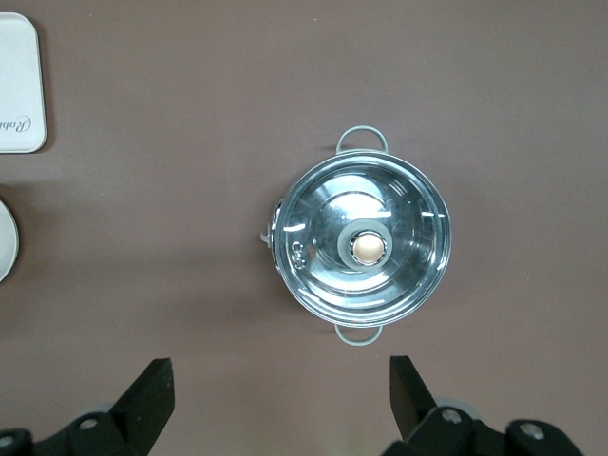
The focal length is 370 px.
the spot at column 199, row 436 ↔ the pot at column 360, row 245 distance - 49.8 centimeters
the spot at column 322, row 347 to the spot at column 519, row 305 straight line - 35.5 centimeters
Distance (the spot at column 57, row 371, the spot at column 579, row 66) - 104.4 centimeters
